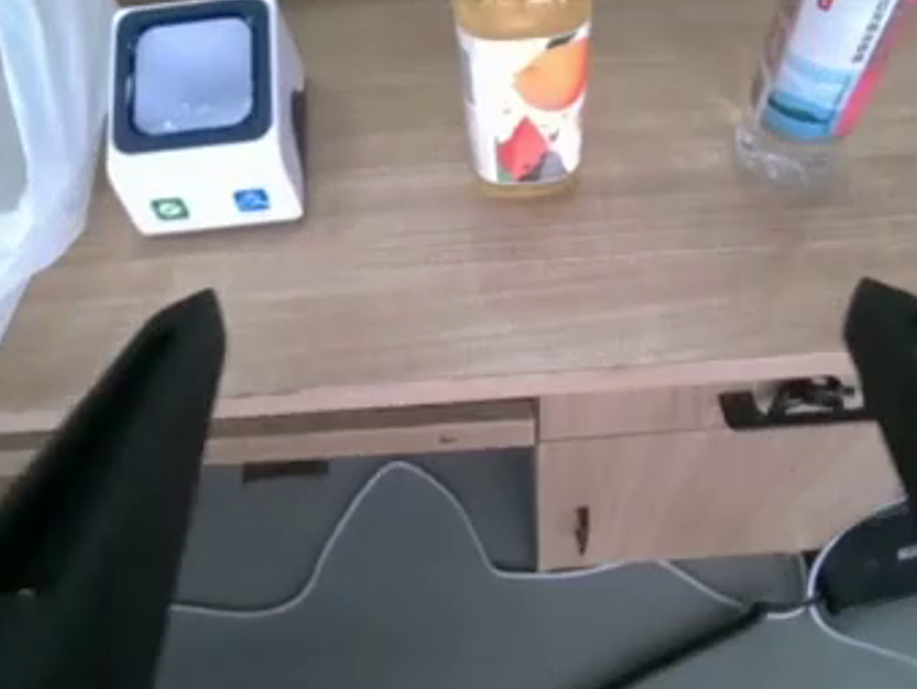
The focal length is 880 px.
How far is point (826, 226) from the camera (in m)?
0.476
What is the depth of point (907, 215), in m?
0.479
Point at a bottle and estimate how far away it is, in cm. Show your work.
Location: (503, 9)
Opposite edges: (459, 36), (590, 36)
Size in pixels = 590 - 459 = 131 px
Physical size: about 5.8 cm
Distance from the camera = focal length * physical size / size in pixels = 880 * 5.8 / 131 = 39.0 cm
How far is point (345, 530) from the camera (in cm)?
109.4
